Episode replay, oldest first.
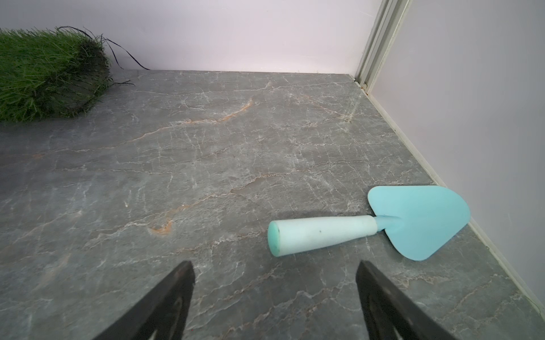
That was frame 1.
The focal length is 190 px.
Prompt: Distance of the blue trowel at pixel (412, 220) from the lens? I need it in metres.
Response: 0.189

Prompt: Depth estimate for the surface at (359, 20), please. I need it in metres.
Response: 0.368

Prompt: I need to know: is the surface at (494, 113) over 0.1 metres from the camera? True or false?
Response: True

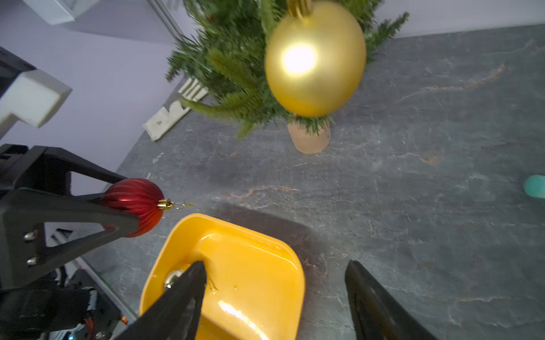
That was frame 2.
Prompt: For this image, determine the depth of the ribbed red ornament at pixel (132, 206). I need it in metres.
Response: 0.175

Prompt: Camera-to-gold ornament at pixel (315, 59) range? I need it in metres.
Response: 0.096

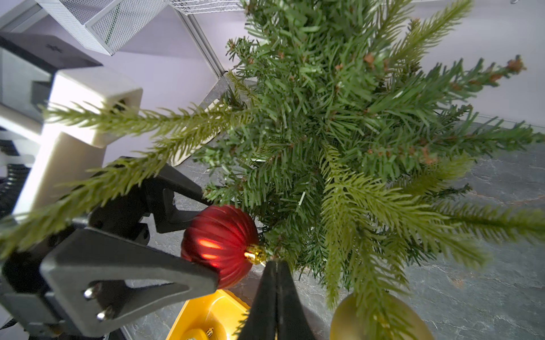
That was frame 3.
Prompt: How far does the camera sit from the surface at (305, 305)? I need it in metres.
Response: 0.341

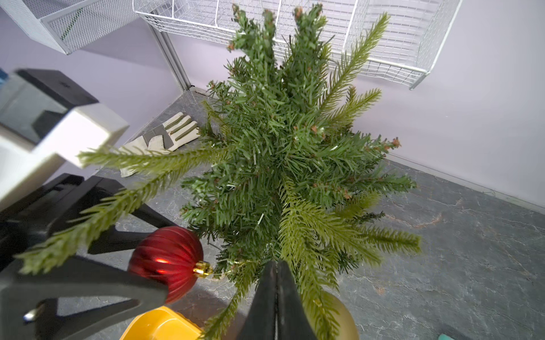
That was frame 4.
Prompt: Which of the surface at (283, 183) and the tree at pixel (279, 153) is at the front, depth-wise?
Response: tree at pixel (279, 153)

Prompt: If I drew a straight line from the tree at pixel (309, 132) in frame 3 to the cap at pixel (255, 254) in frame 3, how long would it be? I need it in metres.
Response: 0.095

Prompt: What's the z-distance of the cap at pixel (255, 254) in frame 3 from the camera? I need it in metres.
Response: 0.132

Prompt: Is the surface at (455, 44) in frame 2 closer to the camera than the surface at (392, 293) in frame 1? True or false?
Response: False

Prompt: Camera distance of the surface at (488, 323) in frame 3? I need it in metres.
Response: 0.268

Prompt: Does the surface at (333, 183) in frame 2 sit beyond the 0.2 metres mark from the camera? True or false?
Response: True

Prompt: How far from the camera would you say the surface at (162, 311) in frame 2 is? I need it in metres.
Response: 0.064

